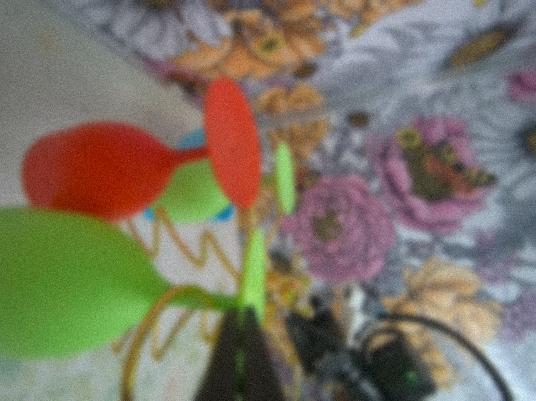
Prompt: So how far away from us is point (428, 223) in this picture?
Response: 70.8 cm

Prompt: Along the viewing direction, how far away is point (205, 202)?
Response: 25.8 cm

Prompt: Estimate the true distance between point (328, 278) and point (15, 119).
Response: 81.9 cm

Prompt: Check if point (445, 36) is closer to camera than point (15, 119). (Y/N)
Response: N

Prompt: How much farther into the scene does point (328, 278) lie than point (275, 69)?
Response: 21.1 cm

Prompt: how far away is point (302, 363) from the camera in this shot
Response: 35.0 cm

